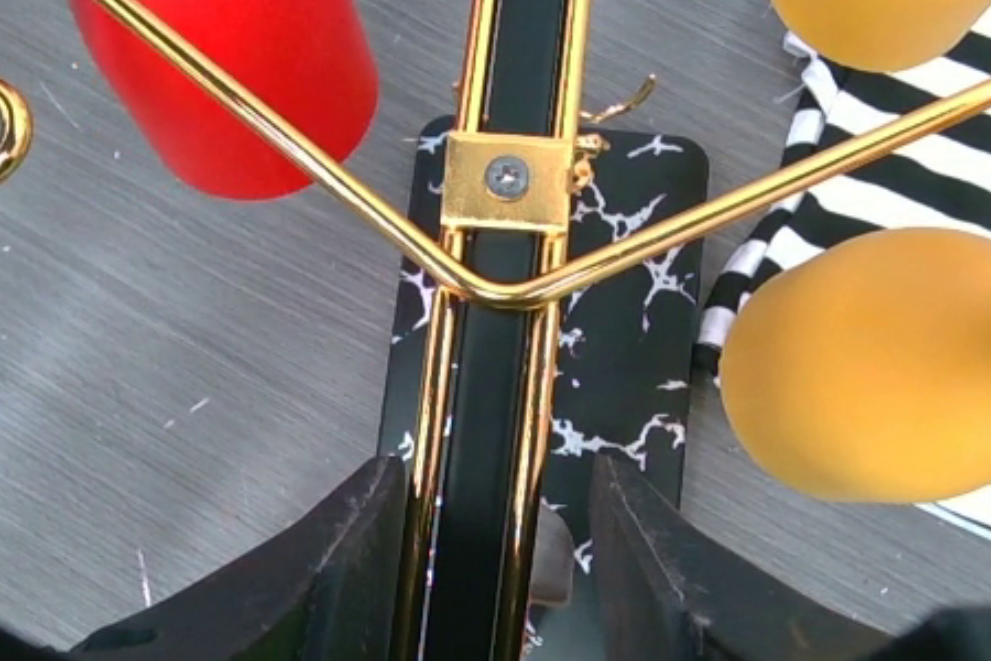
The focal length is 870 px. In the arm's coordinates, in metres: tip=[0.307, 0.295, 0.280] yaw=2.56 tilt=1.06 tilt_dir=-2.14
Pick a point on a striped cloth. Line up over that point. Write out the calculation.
Striped cloth: at (963, 179)
Going straight down, the gripper lands at: (495, 474)
Gap right in the image ≈ 0.214 m
Gap up in the image ≈ 0.157 m
Image right, in the arm's axes = (cos(yaw), sin(yaw)) = (cos(2.56), sin(2.56)) = (-0.836, 0.549)
Image up, in the arm's axes = (-sin(yaw), cos(yaw)) = (-0.549, -0.836)
Move = gap right * image right + gap up * image up = 0.214 * (-0.836, 0.549) + 0.157 * (-0.549, -0.836) = (-0.265, -0.014) m
New position = tip + move = (0.307, 0.295) + (-0.265, -0.014) = (0.042, 0.281) m
Length of the move = sqrt((-0.265)^2 + (-0.014)^2) = 0.265 m
Lined up already (within 0.02 m)? 0.265 >= 0.02, so no
